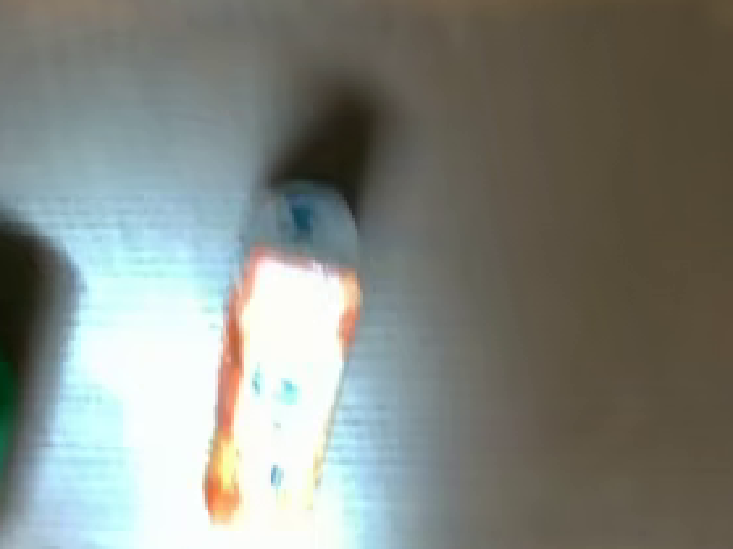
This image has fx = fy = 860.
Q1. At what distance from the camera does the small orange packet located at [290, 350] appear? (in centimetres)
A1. Maybe 19.2 centimetres.

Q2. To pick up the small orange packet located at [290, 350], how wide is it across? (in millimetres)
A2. Around 30 millimetres, I'd say.

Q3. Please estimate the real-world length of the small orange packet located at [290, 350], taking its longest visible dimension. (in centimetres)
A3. Roughly 8.7 centimetres.

